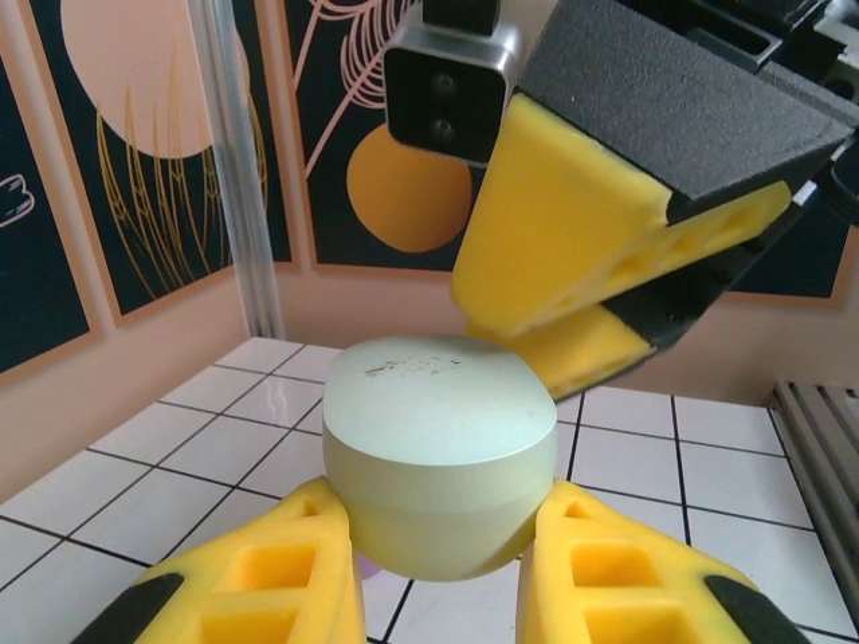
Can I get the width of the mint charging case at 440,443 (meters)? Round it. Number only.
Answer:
0.04
